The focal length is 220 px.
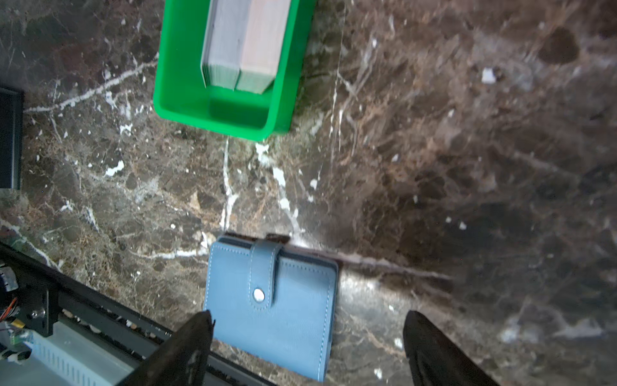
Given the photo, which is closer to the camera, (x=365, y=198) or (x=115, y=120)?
(x=365, y=198)

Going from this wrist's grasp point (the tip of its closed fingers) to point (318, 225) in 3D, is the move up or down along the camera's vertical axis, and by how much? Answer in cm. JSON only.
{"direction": "up", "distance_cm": 3.3}

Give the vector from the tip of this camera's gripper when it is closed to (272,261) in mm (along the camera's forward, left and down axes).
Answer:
(58, 23, -10)

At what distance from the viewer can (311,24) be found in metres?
0.15

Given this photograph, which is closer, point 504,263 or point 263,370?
point 504,263

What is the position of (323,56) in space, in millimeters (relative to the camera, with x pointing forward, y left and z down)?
(149, -12, -93)

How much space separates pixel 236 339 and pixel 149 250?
12.8 cm

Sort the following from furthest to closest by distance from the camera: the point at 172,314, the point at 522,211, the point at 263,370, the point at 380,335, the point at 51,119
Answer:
the point at 51,119 → the point at 172,314 → the point at 263,370 → the point at 380,335 → the point at 522,211

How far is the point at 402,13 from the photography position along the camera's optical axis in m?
0.13

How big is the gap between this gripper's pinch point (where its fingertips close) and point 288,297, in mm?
61

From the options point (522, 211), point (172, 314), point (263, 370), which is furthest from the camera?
point (172, 314)

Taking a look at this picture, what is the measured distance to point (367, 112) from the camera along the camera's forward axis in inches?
5.59

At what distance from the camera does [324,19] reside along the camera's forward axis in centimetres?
14.7

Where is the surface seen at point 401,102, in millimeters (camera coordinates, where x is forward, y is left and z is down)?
(135, -59, -57)

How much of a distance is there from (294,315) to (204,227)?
0.352 feet

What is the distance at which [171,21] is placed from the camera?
0.14 metres

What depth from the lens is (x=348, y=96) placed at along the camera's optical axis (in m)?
0.14

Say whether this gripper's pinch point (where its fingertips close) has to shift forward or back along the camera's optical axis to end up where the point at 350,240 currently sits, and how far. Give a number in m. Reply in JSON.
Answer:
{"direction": "forward", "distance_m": 0.057}

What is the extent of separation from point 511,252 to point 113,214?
34.5 centimetres

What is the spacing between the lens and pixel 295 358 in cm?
15.2

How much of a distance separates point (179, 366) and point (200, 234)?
139 mm

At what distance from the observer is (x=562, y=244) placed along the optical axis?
0.11 meters

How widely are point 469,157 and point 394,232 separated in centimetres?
5.9

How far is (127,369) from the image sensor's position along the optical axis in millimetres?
240

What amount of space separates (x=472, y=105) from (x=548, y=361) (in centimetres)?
14.0

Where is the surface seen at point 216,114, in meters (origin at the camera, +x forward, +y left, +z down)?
(0.180, 0.075, -0.067)

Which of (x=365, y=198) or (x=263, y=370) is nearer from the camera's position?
(x=365, y=198)
